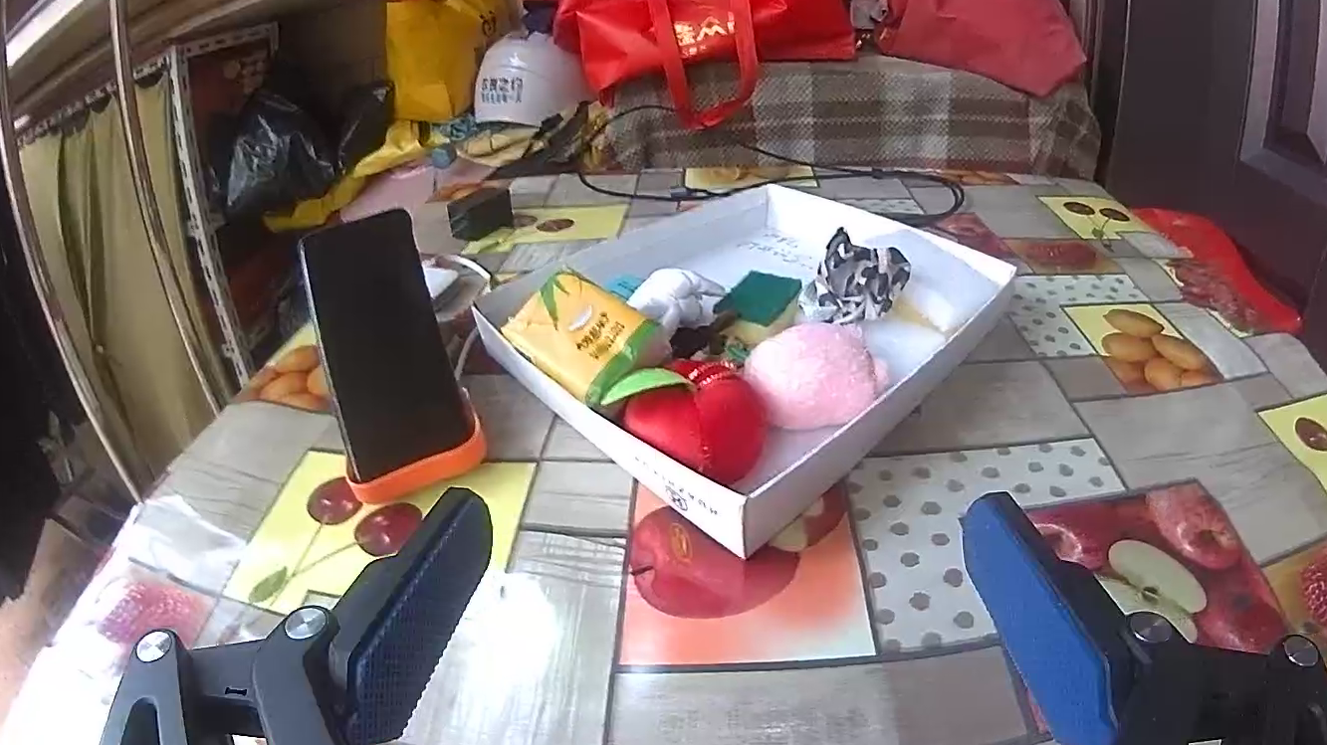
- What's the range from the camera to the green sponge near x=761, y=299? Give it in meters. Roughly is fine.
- About 0.39 m.
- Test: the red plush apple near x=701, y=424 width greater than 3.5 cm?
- Yes.
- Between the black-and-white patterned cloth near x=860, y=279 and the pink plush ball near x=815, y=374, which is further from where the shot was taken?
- The black-and-white patterned cloth, I'd say.
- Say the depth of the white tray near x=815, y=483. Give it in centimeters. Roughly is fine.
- Somewhere near 27 cm.
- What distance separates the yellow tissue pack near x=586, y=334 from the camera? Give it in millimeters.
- Around 295 mm.
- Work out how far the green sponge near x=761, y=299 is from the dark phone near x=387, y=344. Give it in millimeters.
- Looks like 228 mm.
